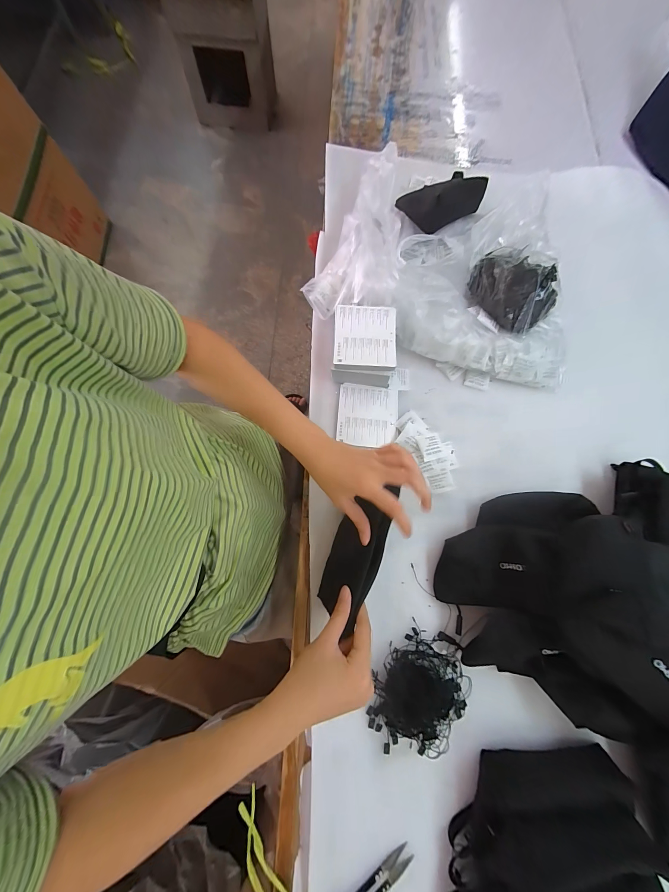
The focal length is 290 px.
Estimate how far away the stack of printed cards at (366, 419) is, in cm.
46.3
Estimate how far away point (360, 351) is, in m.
0.430
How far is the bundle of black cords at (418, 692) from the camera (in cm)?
36.6
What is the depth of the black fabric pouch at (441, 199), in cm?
51.9
